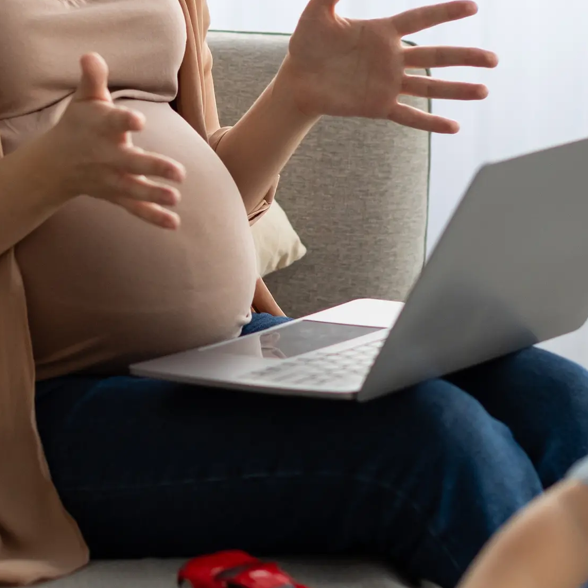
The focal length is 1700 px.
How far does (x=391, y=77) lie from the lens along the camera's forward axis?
154 centimetres

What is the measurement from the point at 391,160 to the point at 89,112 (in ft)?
2.06

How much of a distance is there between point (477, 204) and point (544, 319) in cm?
34

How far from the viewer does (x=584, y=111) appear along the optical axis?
294 cm

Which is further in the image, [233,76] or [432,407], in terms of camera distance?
[233,76]

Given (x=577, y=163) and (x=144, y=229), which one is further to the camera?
(x=144, y=229)

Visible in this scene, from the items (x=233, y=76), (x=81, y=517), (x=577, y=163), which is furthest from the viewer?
(x=233, y=76)

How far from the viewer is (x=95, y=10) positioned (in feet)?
4.96

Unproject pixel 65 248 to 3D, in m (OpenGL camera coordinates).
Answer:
(-0.19, 0.04, -1.43)

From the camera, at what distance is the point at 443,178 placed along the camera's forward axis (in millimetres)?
3077

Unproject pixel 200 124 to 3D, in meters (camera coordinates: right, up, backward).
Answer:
(-0.09, 0.16, -1.65)

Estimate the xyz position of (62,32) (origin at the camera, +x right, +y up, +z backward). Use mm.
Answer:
(-200, 226, -1477)

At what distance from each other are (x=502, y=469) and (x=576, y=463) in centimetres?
11

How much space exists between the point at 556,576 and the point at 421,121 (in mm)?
756

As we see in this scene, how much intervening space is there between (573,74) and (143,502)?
1771mm

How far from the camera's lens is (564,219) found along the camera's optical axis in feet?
4.07

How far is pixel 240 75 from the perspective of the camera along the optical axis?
188 centimetres

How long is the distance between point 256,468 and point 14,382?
21 centimetres

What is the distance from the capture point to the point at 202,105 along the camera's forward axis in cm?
165

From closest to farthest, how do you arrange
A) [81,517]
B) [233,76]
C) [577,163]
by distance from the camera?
1. [577,163]
2. [81,517]
3. [233,76]

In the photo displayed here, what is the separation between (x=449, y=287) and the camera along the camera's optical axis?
3.94 ft

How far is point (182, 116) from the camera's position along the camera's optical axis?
1642 mm
